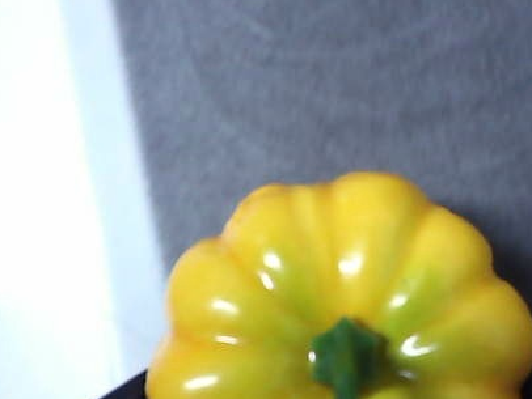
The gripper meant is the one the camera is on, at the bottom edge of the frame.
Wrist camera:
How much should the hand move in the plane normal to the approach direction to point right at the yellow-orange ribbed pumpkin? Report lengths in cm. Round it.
Left: 0 cm; up: 2 cm
